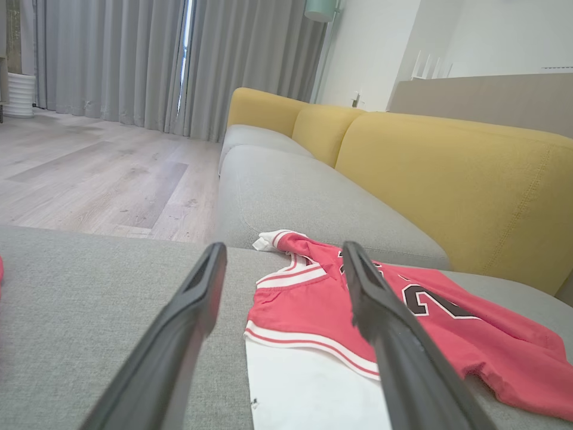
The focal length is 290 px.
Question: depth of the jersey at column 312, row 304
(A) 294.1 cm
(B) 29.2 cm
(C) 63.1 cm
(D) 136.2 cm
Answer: B

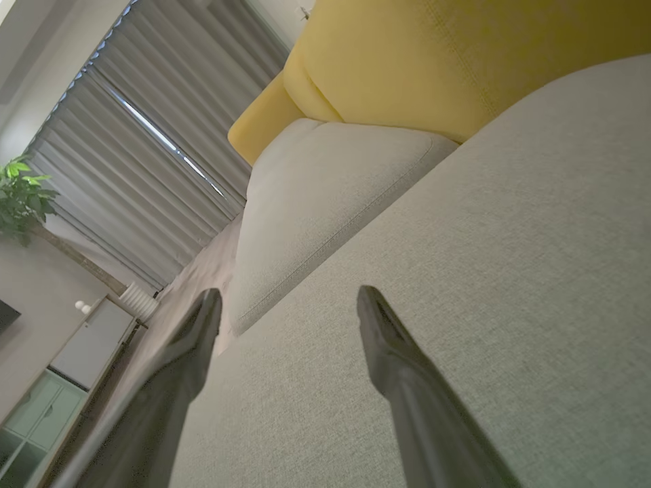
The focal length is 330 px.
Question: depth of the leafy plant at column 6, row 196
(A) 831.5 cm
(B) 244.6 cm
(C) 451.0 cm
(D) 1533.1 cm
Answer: B

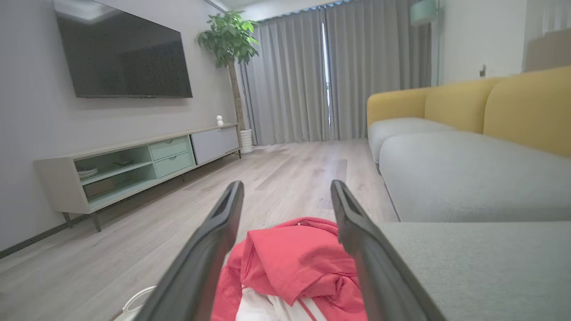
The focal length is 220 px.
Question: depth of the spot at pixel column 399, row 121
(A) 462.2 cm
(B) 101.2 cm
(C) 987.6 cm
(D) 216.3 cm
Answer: D

